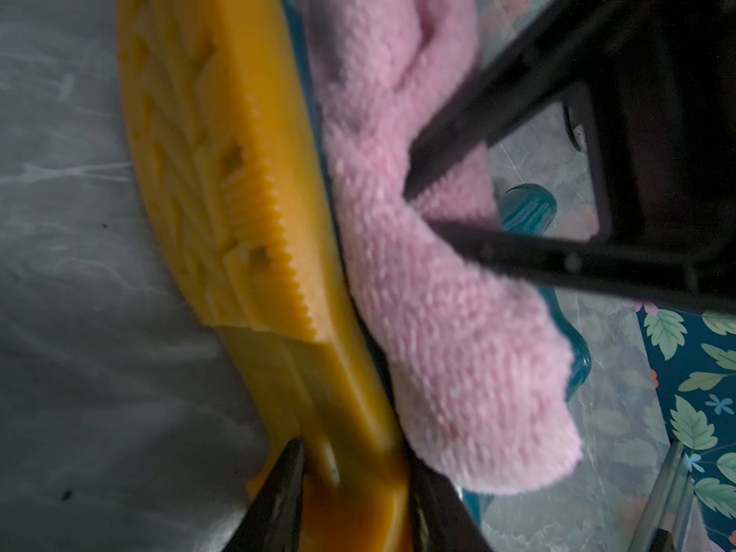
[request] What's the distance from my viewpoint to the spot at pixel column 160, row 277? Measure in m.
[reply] 0.099 m
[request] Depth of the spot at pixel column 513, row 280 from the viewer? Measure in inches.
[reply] 2.7 in
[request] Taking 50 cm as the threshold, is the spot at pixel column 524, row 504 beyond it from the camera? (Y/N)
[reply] N
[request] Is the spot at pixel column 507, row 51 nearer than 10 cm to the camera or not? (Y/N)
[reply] Y
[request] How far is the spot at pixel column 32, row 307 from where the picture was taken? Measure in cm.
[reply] 8.1 cm
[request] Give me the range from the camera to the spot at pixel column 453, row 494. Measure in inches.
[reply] 2.7 in
